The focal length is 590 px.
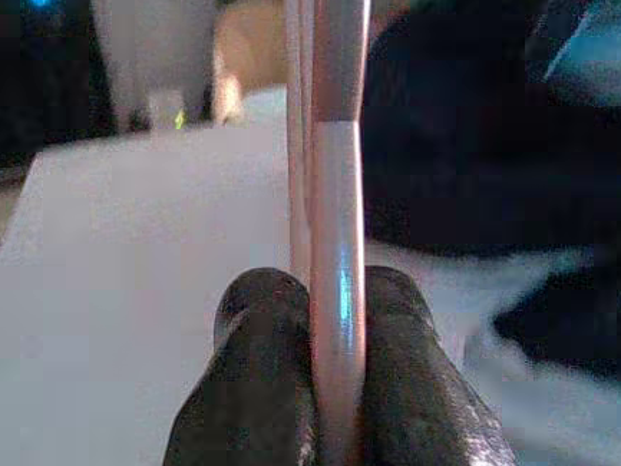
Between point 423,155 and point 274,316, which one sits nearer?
point 274,316

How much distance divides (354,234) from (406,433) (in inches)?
0.98

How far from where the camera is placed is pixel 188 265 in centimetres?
37.3

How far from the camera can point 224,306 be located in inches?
3.35

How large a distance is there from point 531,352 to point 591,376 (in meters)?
0.03

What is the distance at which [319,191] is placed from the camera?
75mm

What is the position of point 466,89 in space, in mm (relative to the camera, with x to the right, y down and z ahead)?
(77, -71, 300)

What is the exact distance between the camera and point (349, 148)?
0.251 ft

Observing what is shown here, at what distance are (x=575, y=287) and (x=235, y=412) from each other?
0.803 feet

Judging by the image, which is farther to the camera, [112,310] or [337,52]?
[112,310]

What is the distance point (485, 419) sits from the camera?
60 millimetres

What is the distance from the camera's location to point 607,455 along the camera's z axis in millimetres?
202

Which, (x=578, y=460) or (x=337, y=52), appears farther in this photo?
(x=578, y=460)

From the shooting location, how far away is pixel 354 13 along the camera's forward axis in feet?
0.24

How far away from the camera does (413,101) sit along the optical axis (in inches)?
12.03

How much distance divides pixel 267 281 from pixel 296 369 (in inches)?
0.87

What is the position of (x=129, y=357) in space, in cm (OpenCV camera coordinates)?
(-8.8, 6.1, 27.9)

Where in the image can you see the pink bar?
[336,210]
